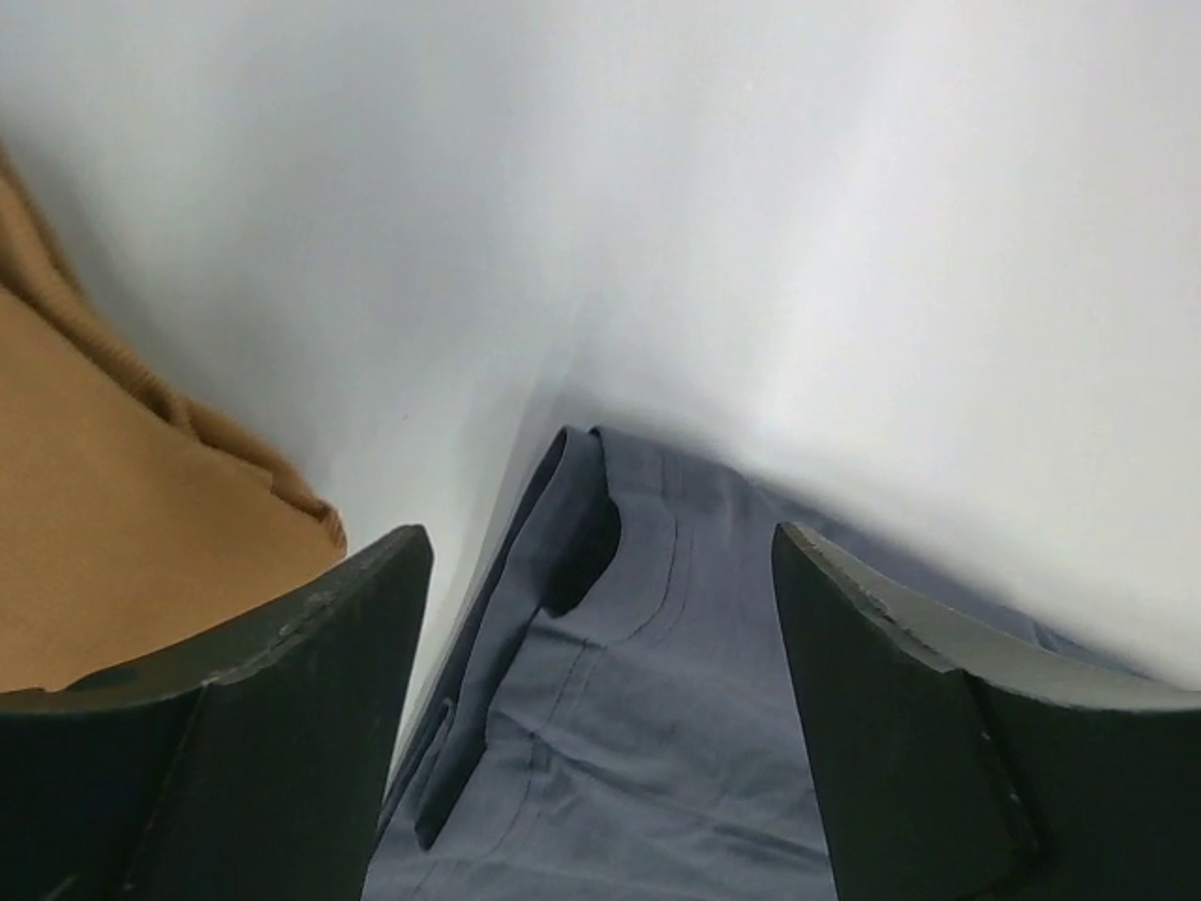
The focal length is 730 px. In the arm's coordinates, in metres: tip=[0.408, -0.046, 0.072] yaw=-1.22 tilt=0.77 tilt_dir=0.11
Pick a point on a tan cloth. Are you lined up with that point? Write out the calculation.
Tan cloth: pixel (152, 520)
Where the gripper would land if lowered straight down: (545, 487)
Gap right in the picture ≈ -0.088 m
Gap up in the picture ≈ 0.004 m
Picture right, in the arm's axes = (cos(yaw), sin(yaw)) = (cos(-1.22), sin(-1.22)) = (0.344, -0.939)
Picture up, in the arm's axes = (-sin(yaw), cos(yaw)) = (0.939, 0.344)
Move = gap right × picture right + gap up × picture up = -0.088 × (0.344, -0.939) + 0.004 × (0.939, 0.344) = (-0.027, 0.084) m
New position = tip + move = (0.408, -0.046) + (-0.027, 0.084) = (0.381, 0.038) m
Distance to move = √((-0.027)² + 0.084²) = 0.088 m
Lined up (within 0.02 m)? 0.088 ≥ 0.02, so no
